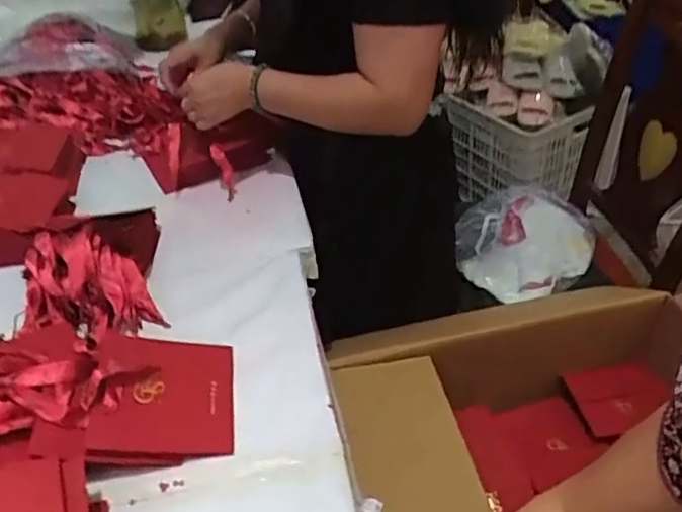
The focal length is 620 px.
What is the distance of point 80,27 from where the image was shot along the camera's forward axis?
127.4cm

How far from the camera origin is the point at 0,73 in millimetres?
1253

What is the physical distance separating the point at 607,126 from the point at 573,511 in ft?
3.424

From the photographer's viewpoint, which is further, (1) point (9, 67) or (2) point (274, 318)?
(1) point (9, 67)

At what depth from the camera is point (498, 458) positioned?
42.04 inches

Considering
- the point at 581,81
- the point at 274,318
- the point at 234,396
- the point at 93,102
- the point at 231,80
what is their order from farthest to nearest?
the point at 581,81 > the point at 93,102 > the point at 231,80 > the point at 274,318 > the point at 234,396

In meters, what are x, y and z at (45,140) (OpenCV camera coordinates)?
(-0.508, -0.199, 1.057)

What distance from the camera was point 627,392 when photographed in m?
1.013

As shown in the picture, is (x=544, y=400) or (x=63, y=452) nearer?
(x=63, y=452)

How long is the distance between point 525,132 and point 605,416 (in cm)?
100.9

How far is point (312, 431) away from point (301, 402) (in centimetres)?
4.1

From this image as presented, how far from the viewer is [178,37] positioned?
150.1 cm

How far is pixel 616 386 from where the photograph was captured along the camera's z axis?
1035 millimetres

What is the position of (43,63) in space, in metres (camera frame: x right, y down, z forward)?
(-0.616, -0.399, 1.272)

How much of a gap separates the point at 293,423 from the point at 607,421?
588 mm

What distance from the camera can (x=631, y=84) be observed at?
3.886 feet

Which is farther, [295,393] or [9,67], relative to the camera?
[9,67]

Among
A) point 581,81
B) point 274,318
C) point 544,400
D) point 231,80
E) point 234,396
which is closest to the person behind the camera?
point 234,396

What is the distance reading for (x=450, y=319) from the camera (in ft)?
3.388

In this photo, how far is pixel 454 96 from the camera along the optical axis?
1.760 metres

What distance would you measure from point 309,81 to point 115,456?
521 millimetres

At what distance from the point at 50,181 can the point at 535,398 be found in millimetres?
864

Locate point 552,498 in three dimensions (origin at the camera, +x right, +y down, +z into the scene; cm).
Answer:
(14.9, 17.0, 43.2)
